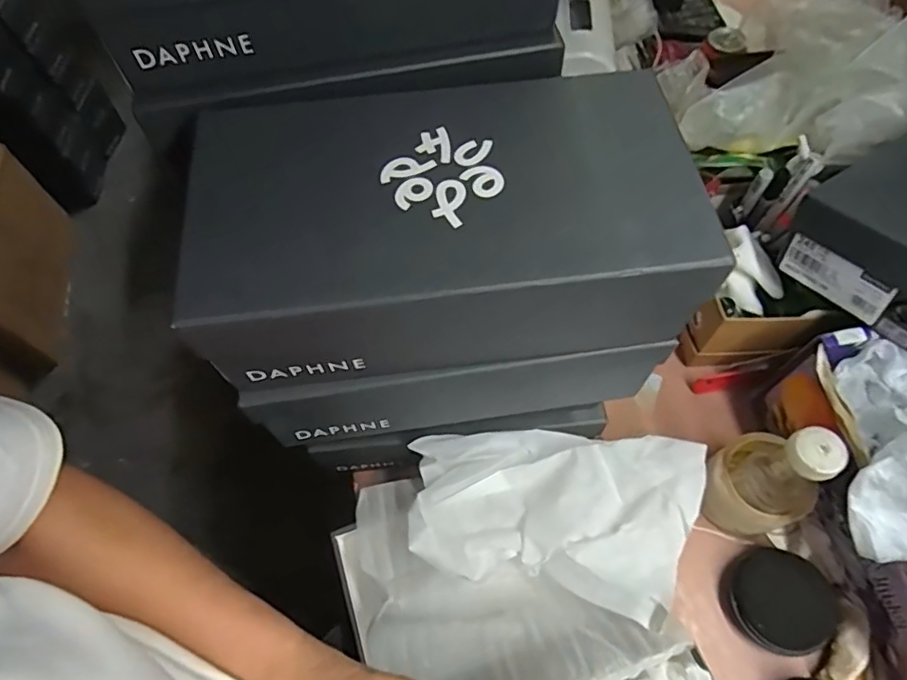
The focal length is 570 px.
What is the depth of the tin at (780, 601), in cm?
55.0
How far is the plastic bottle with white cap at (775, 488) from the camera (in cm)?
53.1
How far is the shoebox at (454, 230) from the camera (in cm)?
36.3
